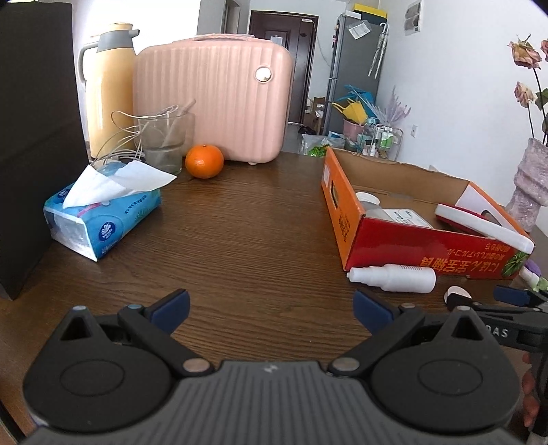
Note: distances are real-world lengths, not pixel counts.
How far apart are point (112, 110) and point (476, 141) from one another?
1443 mm

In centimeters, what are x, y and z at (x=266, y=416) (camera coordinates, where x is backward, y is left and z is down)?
(-4.2, 0.1, 3.8)

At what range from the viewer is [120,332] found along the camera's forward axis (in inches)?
3.14

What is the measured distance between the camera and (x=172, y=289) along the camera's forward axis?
0.22 metres

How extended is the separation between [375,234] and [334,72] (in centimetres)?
294.2

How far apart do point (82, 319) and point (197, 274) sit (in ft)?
0.56

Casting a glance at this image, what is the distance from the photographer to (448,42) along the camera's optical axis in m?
1.00

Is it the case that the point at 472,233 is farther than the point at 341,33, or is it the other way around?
the point at 341,33

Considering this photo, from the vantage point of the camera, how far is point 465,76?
36.38 inches

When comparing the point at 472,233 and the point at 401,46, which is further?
the point at 401,46

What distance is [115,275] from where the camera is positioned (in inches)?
8.74

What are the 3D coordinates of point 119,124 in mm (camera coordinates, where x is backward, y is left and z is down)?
(-436, 320, -217)

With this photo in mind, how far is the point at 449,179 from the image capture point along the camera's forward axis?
42.1 centimetres

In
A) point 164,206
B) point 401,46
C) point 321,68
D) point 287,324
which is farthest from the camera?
point 321,68

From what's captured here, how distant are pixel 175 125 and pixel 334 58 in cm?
283.9

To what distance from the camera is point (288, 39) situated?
3.62m

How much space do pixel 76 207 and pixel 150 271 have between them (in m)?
0.11

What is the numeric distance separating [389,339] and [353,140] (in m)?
2.59

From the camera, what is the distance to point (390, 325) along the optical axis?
0.08m

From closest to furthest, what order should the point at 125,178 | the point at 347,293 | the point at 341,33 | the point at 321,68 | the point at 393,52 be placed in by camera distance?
the point at 347,293
the point at 125,178
the point at 393,52
the point at 341,33
the point at 321,68

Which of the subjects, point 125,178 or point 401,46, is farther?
point 401,46

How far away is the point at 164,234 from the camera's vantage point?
28.7 cm

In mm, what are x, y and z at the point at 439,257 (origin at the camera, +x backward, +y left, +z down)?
(-245, -190, 33)
